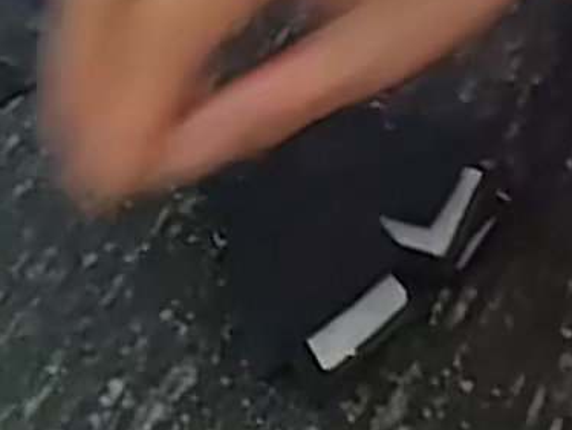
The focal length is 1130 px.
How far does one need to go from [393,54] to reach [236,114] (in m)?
0.04

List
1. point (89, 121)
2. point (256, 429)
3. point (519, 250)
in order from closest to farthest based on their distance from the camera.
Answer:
point (89, 121) → point (256, 429) → point (519, 250)

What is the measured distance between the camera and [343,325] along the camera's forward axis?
0.34 m

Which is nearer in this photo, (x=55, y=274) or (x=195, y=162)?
(x=195, y=162)

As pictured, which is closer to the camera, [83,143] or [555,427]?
[83,143]

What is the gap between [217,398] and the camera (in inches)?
13.22

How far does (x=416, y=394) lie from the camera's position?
0.34m

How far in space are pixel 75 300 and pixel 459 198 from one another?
125mm

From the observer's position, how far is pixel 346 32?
267mm

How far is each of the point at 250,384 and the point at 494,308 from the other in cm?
8.1

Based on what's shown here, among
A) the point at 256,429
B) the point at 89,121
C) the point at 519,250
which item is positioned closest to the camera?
the point at 89,121

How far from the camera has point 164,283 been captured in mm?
355

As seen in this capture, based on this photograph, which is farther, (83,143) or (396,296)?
(396,296)

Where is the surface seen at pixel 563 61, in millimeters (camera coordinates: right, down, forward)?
(102, -56, 411)

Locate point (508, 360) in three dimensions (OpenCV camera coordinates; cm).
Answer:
(6.8, 4.4, 34.5)

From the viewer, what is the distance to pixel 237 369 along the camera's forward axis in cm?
34.1

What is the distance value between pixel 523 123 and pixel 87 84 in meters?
0.19

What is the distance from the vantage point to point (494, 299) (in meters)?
0.35

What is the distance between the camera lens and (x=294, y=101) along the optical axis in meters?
0.27

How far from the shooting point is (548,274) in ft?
1.18

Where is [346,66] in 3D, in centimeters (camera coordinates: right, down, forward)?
(1.5, -3.6, 27.0)

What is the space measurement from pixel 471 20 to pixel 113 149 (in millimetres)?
98

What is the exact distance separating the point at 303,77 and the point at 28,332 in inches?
5.27
